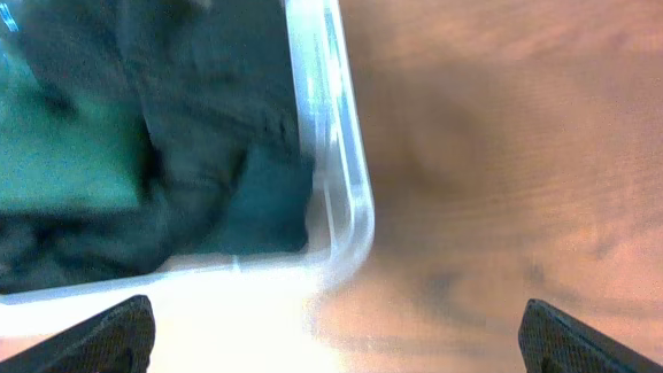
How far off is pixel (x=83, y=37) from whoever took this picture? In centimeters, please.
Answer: 16.4 centimeters
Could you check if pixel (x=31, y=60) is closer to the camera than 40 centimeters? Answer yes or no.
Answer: yes
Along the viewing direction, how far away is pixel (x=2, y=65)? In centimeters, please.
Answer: 16.3 centimeters
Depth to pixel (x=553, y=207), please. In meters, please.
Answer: 0.287 meters
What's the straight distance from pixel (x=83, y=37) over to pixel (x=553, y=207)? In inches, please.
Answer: 12.5 inches
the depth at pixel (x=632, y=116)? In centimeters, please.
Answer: 30.8 centimeters
